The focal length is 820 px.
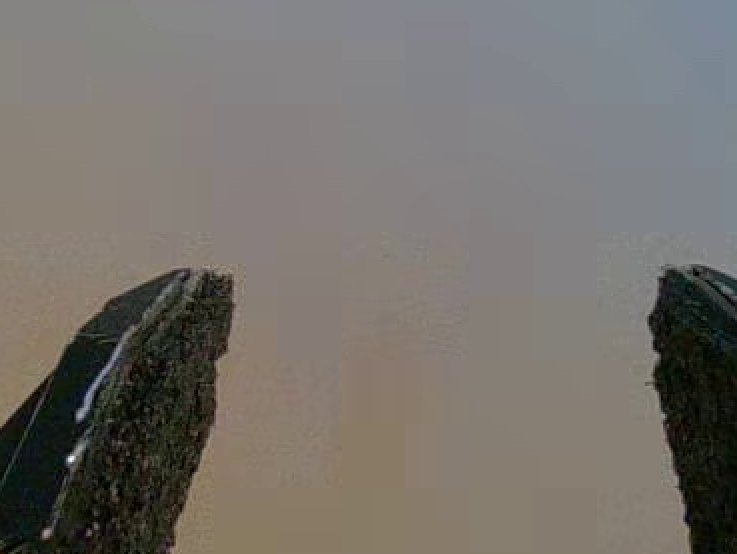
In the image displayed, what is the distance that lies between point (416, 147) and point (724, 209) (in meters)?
0.09

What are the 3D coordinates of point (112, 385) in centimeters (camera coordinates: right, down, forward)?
(-2.5, 1.0, 8.1)

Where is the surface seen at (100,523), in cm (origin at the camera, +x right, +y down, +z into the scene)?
(-2.5, 2.3, 7.7)

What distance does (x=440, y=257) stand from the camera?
246mm

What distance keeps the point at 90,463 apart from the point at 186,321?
2.5cm

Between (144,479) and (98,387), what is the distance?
0.55 inches

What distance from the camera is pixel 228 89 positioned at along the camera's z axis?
0.22 m

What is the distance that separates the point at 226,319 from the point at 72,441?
0.05m

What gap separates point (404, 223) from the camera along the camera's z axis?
23.9 centimetres

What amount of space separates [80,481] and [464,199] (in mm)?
172

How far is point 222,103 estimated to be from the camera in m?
0.22

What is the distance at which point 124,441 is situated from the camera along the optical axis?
0.269ft

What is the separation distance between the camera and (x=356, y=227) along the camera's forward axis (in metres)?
0.24

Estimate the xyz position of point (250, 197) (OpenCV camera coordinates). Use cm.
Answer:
(-3.5, -2.4, 23.8)

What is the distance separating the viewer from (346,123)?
0.22 m

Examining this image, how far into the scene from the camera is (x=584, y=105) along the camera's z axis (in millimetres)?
210

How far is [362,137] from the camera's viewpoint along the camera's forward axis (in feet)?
0.73

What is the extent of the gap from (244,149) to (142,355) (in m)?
0.15
